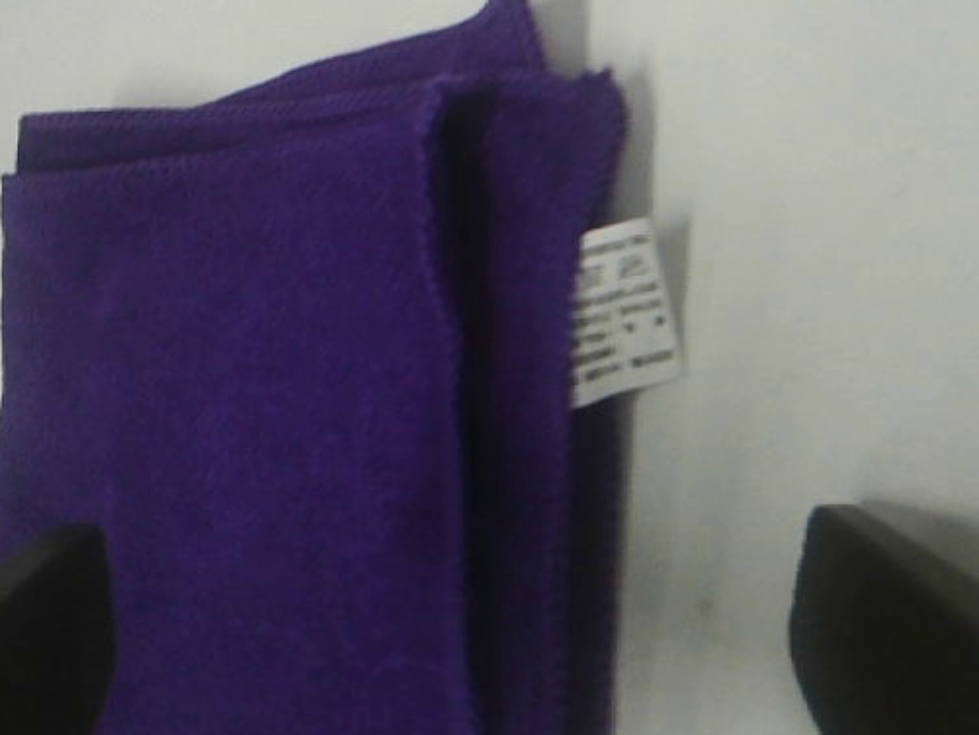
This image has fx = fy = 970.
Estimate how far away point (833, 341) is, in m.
0.151
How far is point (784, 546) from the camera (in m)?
0.149
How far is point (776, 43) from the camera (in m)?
0.166
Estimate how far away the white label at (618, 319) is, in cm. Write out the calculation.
True size ≈ 2.9 cm
Opposite edges: (607, 226), (628, 391)
Size in the image = sqrt((628 - 607)^2 + (391 - 226)^2) = 166 px
Distance from the camera = focal length * true size / size in the image = 970 * 2.9 / 166 = 16.9 cm
